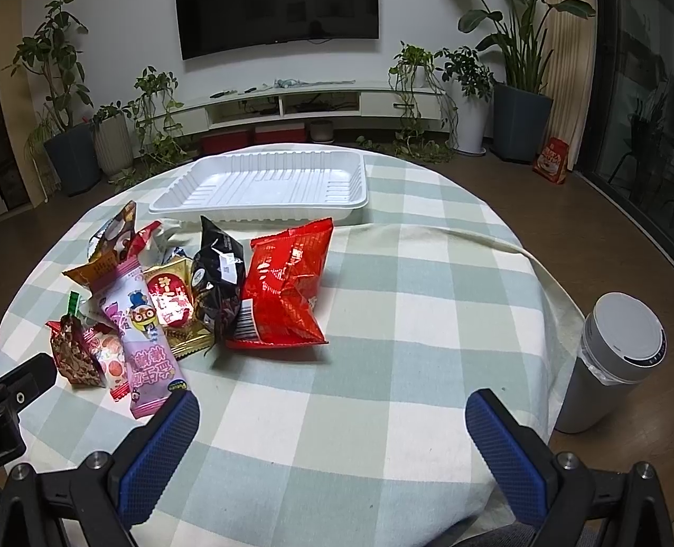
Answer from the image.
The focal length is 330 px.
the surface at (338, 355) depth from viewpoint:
228 mm
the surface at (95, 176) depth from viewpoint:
1916 mm
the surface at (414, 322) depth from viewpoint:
252 mm
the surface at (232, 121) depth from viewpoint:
1888 mm
